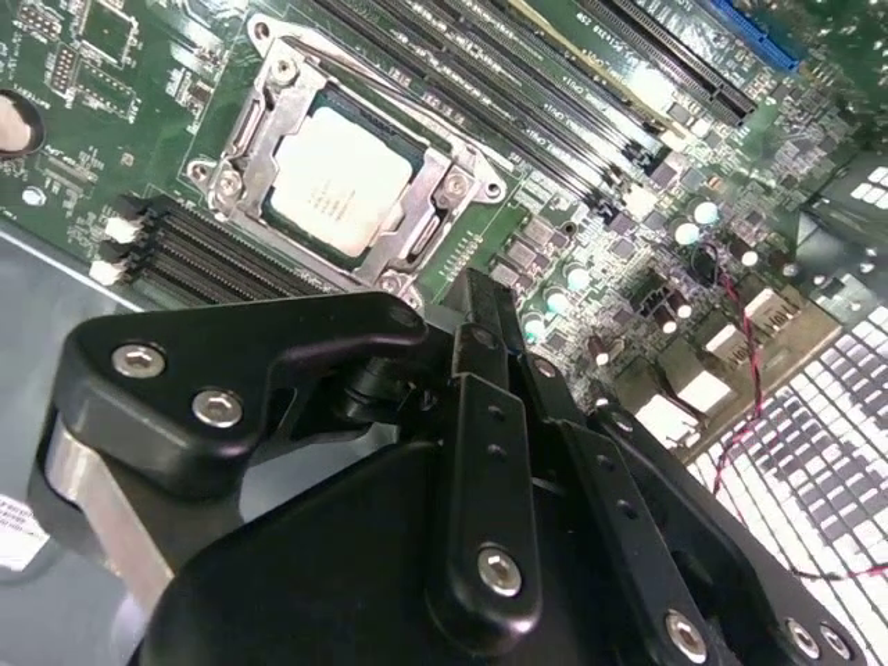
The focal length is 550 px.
width of the cpu:
4.5 centimeters
depth to the cpu:
19.7 centimeters
